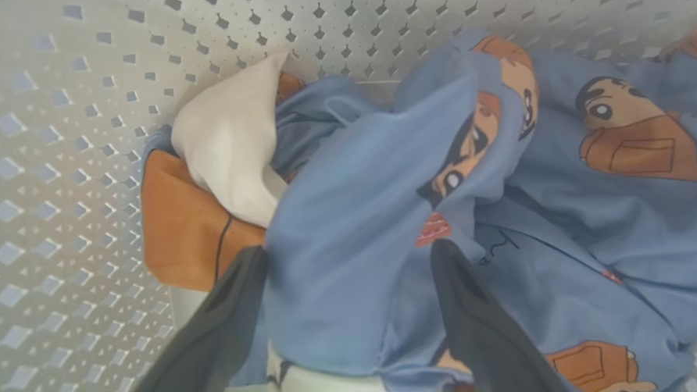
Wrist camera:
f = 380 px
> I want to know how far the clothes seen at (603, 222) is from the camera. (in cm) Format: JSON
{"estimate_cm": 13.7}
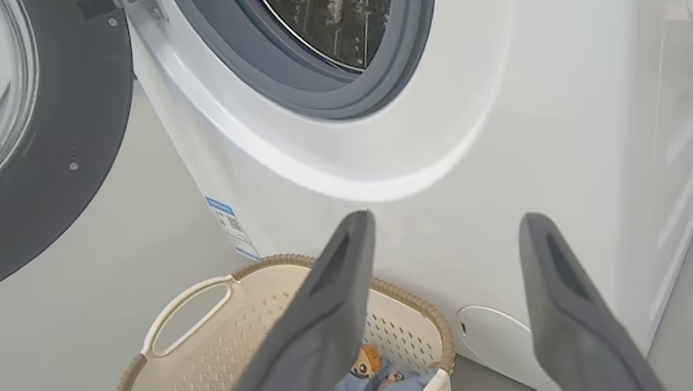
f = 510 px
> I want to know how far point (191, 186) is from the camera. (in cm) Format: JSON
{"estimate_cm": 108.1}
